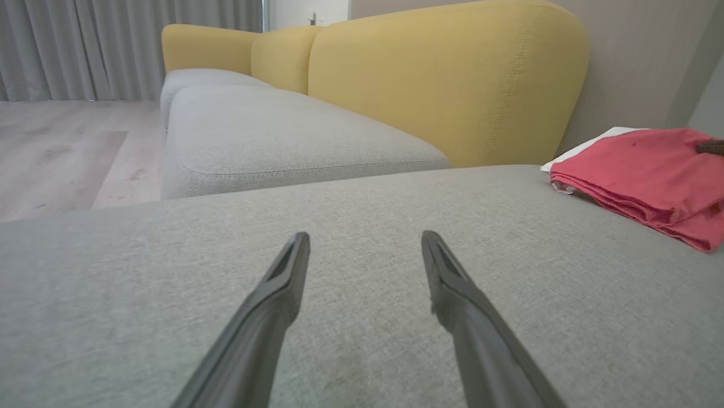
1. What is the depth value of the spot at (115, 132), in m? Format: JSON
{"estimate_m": 1.699}
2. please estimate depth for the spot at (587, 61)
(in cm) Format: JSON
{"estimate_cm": 67.5}
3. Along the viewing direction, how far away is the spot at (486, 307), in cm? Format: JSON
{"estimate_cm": 7.0}
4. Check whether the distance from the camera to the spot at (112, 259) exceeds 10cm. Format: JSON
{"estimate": true}
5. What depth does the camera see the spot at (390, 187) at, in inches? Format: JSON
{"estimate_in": 11.6}
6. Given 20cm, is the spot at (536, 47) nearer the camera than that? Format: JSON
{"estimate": false}
